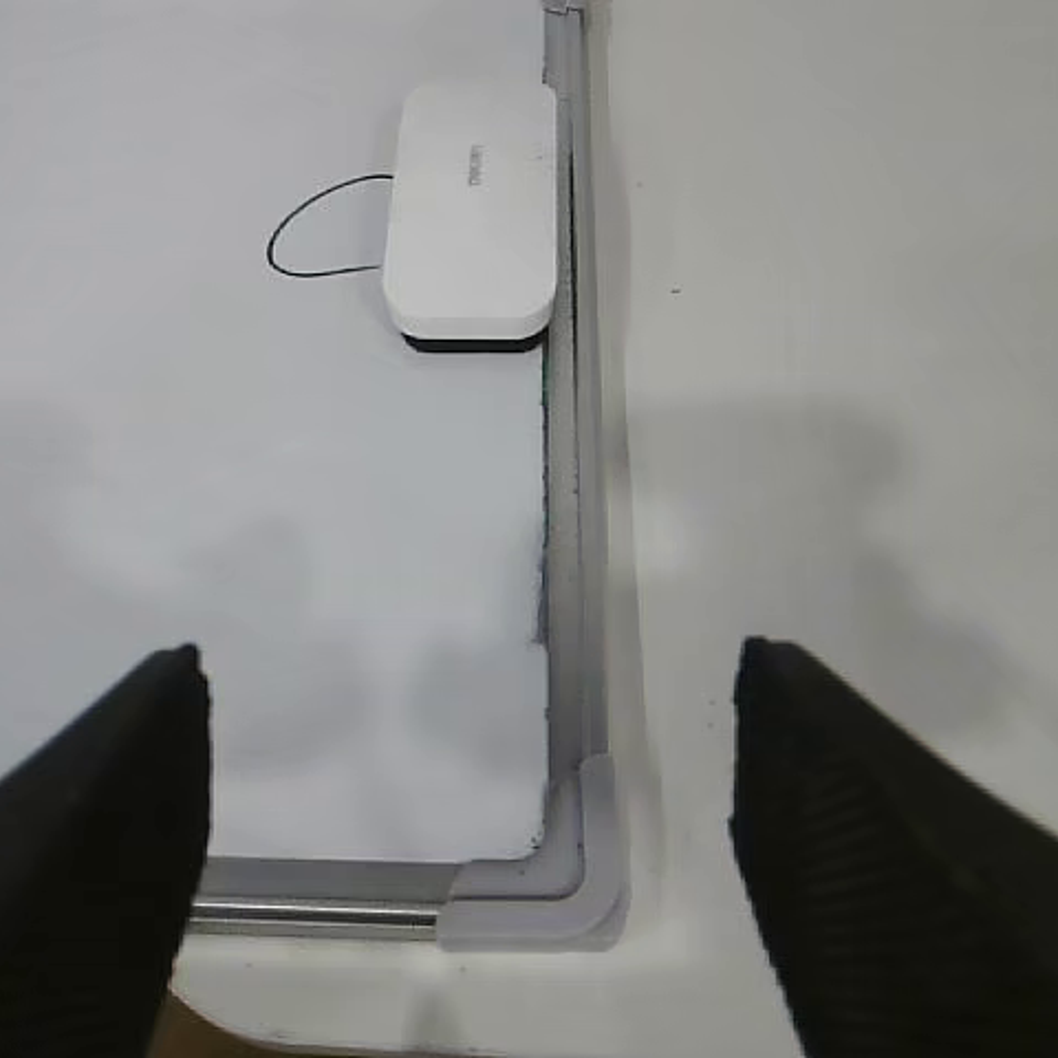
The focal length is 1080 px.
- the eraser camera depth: 16 inches.
